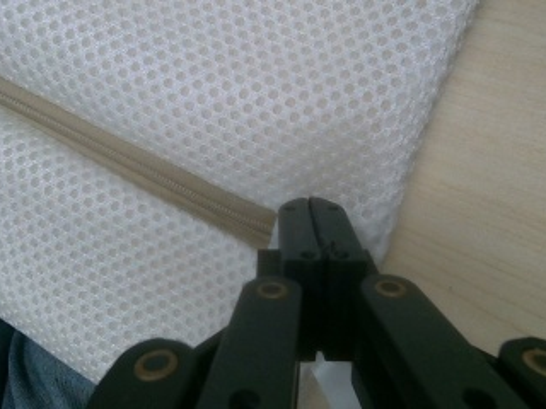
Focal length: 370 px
If you measured straight from the spot at 94,34 to the spot at 154,258 with a ruler, what would you get? Use cm. Roughly is fine. Leave out the unit.
7
Roughly how far is the spot at 164,203 from the spot at 268,162 in the actual scene? Use cm. Roughly is fine. Leave out the unit.
3
i need the depth for the spot at 164,203
Use cm. Roughly is fine. Leave out the unit.
10
Say the depth of the spot at 154,258. Use cm. Roughly is fine. Leave out the unit.
10
